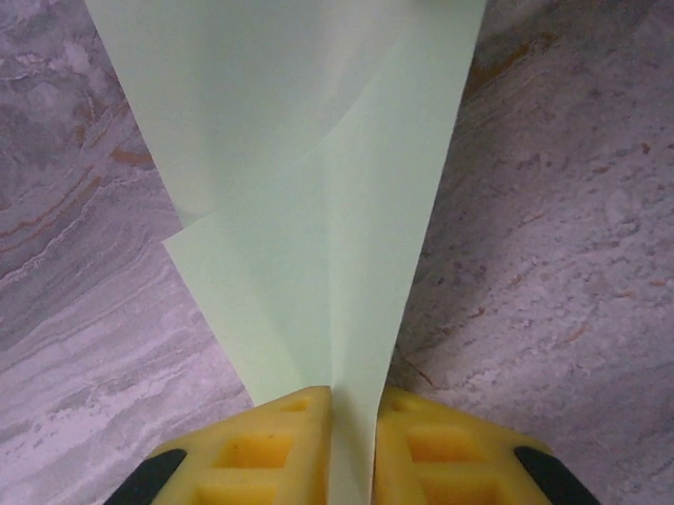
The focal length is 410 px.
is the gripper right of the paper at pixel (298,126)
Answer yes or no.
yes
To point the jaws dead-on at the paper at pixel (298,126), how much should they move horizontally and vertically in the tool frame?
left 12 mm and up 57 mm
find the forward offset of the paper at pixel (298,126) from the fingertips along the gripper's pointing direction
approximately 31 mm
